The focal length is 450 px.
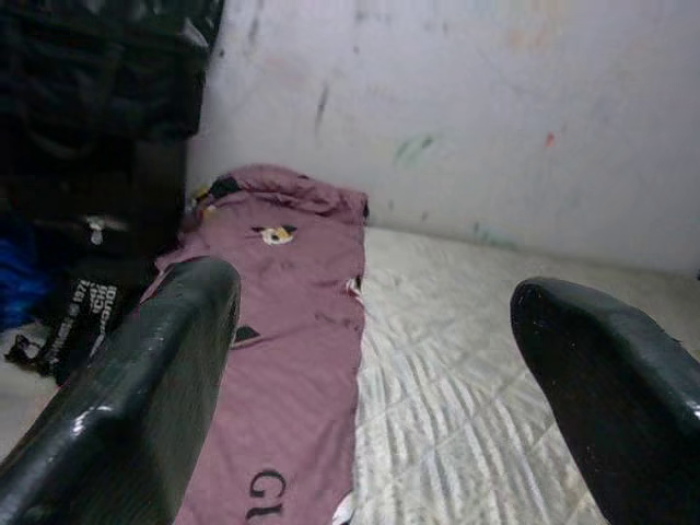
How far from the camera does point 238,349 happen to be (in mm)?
777

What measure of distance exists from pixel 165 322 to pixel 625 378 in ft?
0.230

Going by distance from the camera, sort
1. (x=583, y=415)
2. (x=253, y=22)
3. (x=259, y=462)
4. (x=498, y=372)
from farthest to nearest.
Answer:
(x=253, y=22)
(x=498, y=372)
(x=259, y=462)
(x=583, y=415)

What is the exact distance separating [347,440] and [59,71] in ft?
3.065

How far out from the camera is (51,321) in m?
1.128

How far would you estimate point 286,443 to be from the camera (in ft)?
1.991

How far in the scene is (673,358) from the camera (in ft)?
0.208

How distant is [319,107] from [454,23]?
0.467 m

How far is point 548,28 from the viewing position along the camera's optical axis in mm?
1310

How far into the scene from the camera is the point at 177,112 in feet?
3.397

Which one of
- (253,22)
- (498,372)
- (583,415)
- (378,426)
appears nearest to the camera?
(583,415)

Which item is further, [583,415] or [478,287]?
[478,287]

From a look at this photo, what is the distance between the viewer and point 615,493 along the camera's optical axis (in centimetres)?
6.8

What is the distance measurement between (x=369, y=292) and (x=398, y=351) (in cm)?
23.0

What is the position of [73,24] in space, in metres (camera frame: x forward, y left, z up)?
(0.905, 0.569, 0.484)

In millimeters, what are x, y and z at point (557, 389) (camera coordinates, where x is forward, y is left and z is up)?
(84, -39, -25)

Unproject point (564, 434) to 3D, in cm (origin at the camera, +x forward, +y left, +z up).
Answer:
(8.2, -4.0, -3.3)

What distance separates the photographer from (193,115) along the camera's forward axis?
109.9cm

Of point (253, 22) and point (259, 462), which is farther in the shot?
point (253, 22)

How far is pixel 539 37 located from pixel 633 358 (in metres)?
1.521

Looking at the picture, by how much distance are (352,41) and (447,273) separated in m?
0.745

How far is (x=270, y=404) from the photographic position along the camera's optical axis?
0.669 meters

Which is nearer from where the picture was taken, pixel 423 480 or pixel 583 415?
pixel 583 415
